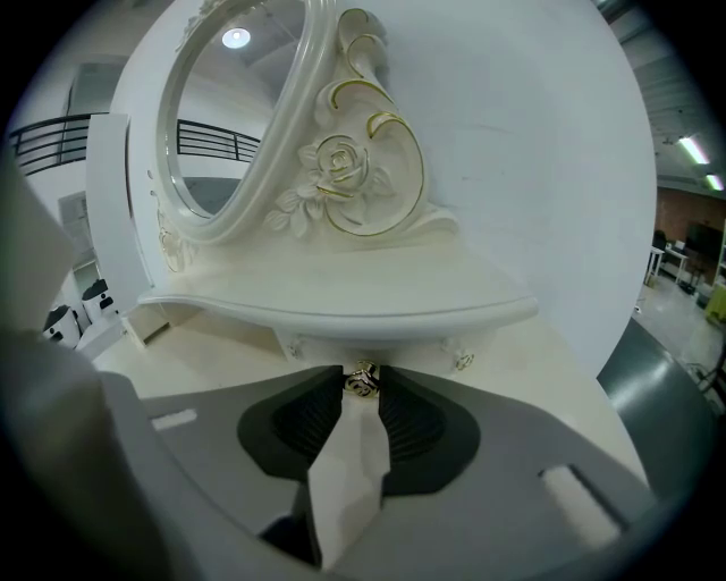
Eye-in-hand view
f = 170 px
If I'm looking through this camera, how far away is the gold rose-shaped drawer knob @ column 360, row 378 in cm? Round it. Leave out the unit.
10
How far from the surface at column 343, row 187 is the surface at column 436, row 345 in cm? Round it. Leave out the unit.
17
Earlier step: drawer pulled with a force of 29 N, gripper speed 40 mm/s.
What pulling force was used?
The drawer was pulled with a force of 29 N.
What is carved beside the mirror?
A rose with leaves and gold-edged scrolls is carved beside it.
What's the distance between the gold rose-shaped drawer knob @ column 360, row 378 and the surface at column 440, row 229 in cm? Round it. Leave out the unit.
16
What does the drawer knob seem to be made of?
Metal
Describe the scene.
A gripper with dark ribbed fingers is at a gold knob on the small drawer of an ornate white dressing table. Above the drawer is a shelf and a white-framed mirror with carved decoration. The table stands by a white wall in a large indoor space, with a black railing and ceiling lights in view.
